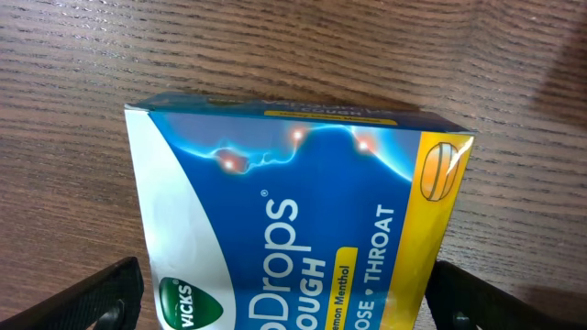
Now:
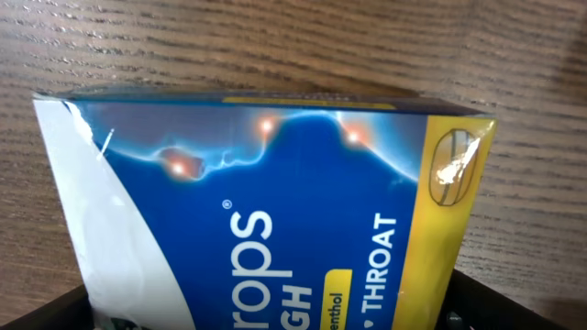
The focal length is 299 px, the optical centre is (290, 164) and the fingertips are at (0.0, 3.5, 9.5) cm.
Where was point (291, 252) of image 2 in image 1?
[312, 231]
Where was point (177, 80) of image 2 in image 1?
[219, 89]
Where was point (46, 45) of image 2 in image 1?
[115, 58]
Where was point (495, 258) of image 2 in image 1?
[481, 248]
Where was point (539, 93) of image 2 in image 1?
[522, 111]
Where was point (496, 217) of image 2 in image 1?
[483, 214]
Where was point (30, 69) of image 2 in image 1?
[101, 77]
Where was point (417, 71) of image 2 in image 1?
[419, 89]
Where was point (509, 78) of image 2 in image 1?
[496, 97]
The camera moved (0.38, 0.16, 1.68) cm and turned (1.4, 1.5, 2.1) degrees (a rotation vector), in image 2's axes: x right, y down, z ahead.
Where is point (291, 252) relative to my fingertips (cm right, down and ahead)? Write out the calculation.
Same point in image 1: (312, 231)
Lens distortion: small
Without the rotation = (312, 231) rotated by (-1.4, -1.5, -2.1) degrees = (307, 238)
Disparity in x = 307 - 291 = 16 px
Pixels from centre = 307 - 290 = 17 px
Depth = (focal length * move right - pixels from centre * move ahead) / disparity = (299 * 0.38 - 17 * 1.68) / 16 = (113.62 - 28.56) / 16 = 85.06 / 16 = 5.3 cm
Right of the camera = (x - centre x) * depth / focal length = (291 - 290) * 5.3 / 299 = 0.0 cm
Down from the camera = (y - centre y) * depth / focal length = (252 - 164) * 5.3 / 299 = 1.6 cm
From the fingertips = (right, down, depth) - fingertips = (0.0, 1.6, 5.3) - (0.0, 3.5, 9.5) = (0.0, -1.9, -4.2) cm
Would the fingertips close on that exact spot? no
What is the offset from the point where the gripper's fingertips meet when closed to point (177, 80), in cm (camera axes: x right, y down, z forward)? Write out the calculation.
Same point in image 1: (219, 89)
Lens distortion: small
Without the rotation = (219, 89) rotated by (-1.4, -1.5, -2.1) degrees = (209, 99)
Disparity in x = 209 - 177 = 32 px
Pixels from centre = 209 - 290 = -81 px
Depth = (focal length * move right - pixels from centre * move ahead) / disparity = (299 * 0.38 - (-81) * 1.68) / 32 = (113.62 - (-136.08)) / 32 = 249.7 / 32 = 7.8 cm
Right of the camera = (x - centre x) * depth / focal length = (177 - 290) * 7.8 / 299 = -2.9 cm
Down from the camera = (y - centre y) * depth / focal length = (80 - 164) * 7.8 / 299 = -2.2 cm
From the fingertips = (right, down, depth) - fingertips = (-2.9, -2.2, 7.8) - (0.0, 3.5, 9.5) = (-2.9, -5.7, -1.7) cm
Would the fingertips close on that exact spot? no
